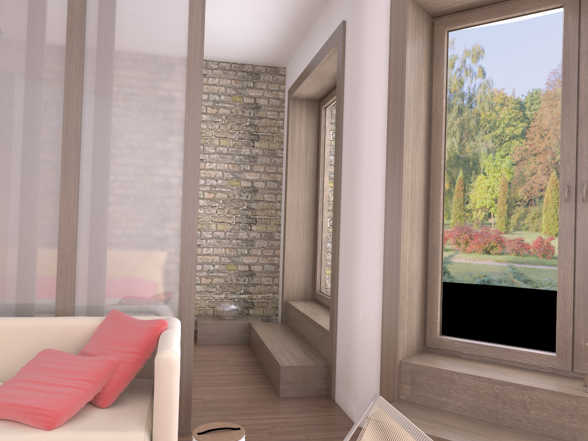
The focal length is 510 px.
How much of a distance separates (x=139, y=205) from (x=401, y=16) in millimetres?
2012

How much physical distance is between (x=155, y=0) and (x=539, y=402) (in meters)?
3.18

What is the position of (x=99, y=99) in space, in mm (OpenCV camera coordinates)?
(-1166, -726, 3045)

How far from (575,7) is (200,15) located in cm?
222

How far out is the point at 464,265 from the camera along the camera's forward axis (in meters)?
3.31

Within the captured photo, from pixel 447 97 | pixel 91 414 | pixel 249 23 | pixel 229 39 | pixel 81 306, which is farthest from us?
pixel 229 39

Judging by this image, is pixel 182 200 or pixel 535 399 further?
pixel 182 200

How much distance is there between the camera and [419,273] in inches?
133

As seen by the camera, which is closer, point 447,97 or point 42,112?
point 42,112

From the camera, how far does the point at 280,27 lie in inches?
196

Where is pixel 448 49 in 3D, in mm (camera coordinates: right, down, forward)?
(1041, -1153, 3426)

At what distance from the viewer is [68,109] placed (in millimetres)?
2995

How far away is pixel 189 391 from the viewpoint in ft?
10.2

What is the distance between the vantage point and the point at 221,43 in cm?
545

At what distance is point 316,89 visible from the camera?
5.38 metres

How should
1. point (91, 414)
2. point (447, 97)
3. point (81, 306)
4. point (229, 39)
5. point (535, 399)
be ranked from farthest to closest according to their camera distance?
point (229, 39), point (447, 97), point (81, 306), point (535, 399), point (91, 414)

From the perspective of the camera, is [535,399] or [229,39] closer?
[535,399]

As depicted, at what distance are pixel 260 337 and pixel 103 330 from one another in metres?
2.32

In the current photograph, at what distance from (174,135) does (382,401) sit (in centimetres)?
216

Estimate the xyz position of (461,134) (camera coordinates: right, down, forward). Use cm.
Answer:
(110, -57, 335)

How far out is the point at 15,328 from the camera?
2.70 m

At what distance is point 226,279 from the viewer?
6.00 m

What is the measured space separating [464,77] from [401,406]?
213 cm
